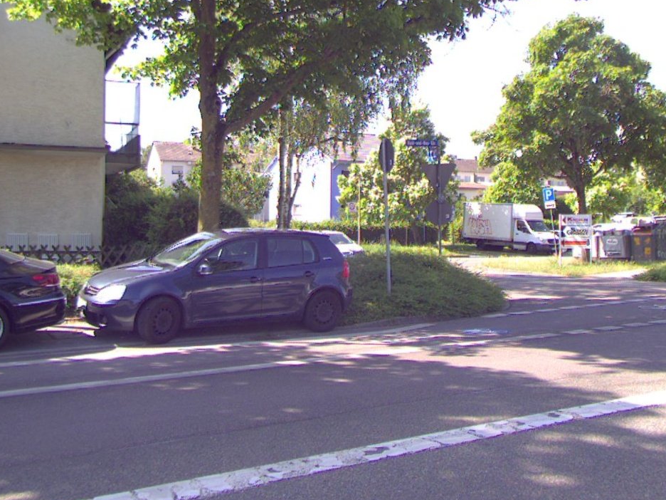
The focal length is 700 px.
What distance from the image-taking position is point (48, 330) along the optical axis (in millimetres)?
9567

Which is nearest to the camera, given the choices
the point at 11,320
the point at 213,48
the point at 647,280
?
the point at 11,320

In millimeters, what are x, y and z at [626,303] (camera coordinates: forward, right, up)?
(13380, 5423, -934)

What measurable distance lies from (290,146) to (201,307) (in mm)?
12589

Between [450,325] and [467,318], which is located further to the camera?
[467,318]

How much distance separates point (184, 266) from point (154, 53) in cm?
754

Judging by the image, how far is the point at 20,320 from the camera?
857 cm

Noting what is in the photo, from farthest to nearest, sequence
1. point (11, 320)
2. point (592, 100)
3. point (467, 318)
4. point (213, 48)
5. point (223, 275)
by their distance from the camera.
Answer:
point (592, 100)
point (213, 48)
point (467, 318)
point (223, 275)
point (11, 320)

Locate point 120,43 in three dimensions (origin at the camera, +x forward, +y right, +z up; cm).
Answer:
(1264, -395, 369)

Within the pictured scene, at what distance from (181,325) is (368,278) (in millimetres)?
4211

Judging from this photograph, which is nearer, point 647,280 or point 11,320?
point 11,320

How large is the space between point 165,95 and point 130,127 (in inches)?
149

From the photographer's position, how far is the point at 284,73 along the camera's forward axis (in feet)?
42.1

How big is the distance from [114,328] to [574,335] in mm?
6257

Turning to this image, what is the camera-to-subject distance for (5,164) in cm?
1713

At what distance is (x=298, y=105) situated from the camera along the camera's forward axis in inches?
762

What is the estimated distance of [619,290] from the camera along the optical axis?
16.0m

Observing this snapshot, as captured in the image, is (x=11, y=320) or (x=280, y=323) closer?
(x=11, y=320)

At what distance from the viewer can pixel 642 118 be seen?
29.9 meters

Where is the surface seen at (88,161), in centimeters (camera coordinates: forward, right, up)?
(1800, -643, 224)

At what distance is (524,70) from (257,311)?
2265cm

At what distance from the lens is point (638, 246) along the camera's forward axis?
106 feet

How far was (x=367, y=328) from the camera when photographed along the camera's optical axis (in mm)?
10351
